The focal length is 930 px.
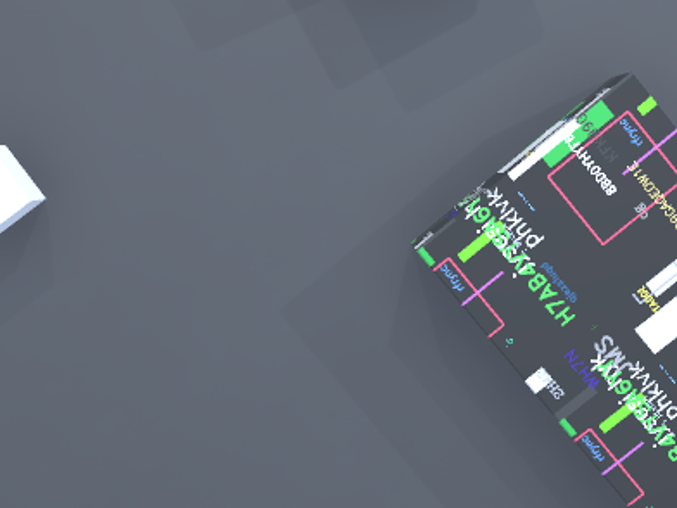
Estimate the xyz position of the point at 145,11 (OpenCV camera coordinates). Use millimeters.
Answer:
(-95, -120, 454)

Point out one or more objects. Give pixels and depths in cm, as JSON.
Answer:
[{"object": "box", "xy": [665, 337], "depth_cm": 43.8}]

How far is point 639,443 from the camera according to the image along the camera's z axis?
1.456ft

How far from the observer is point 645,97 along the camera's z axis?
0.426 metres

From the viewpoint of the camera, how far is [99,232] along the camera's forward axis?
466 mm

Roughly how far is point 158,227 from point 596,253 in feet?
0.704

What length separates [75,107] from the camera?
0.460 m

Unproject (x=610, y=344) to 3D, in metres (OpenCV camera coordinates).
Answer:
(0.128, 0.043, 0.439)

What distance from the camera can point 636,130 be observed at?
428 mm

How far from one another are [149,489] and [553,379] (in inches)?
8.40

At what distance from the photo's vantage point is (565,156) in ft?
1.408

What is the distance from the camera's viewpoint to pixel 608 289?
0.436 m

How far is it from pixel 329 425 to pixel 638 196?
0.190 m

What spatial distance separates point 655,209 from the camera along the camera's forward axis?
0.432 m
